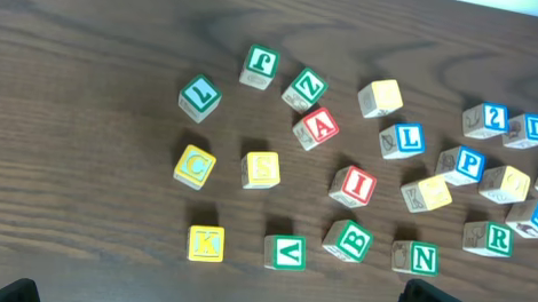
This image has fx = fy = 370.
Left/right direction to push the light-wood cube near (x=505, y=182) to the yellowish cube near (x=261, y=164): left.
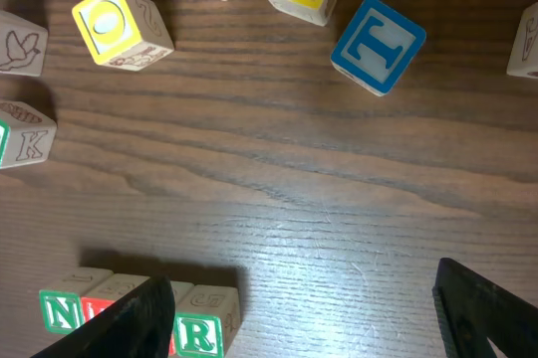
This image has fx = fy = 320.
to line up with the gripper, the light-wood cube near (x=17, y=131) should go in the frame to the right.
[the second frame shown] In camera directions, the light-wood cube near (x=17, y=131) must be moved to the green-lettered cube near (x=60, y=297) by 1.5 centimeters right, 10.0 centimeters down and 1.3 centimeters forward.
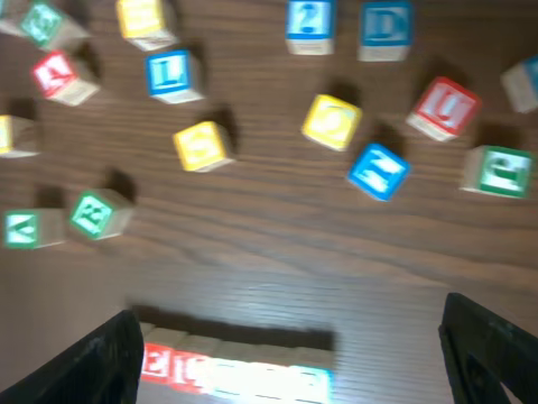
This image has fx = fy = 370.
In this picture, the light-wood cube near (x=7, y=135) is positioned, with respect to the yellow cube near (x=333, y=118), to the left.
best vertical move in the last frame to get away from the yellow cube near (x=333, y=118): down
